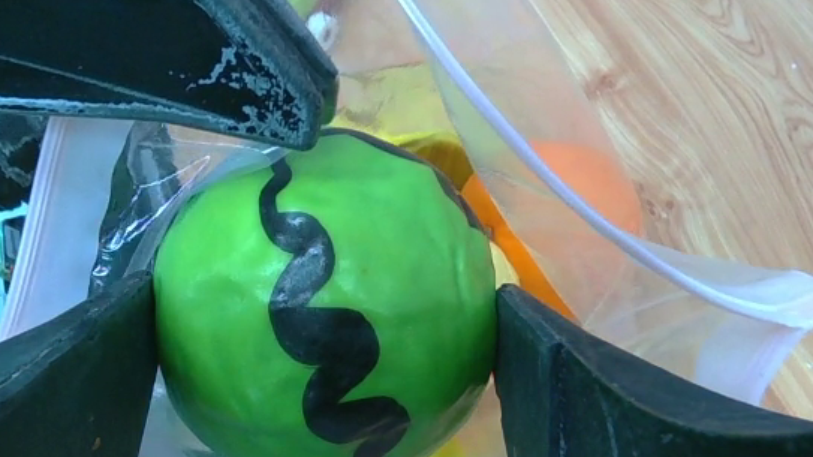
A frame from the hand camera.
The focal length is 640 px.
The green toy watermelon sits 3.6 centimetres from the gripper's fingertips.
